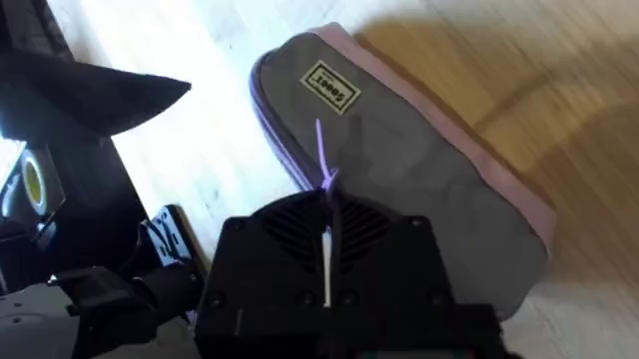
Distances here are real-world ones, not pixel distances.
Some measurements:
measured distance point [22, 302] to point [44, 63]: 21.9 centimetres
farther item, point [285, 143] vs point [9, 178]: Point [9, 178]
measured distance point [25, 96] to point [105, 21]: 37.5 centimetres
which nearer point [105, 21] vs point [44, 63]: Point [44, 63]
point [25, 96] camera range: 19.8 centimetres
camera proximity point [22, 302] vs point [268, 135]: Point [268, 135]
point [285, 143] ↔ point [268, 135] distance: 1.4 centimetres
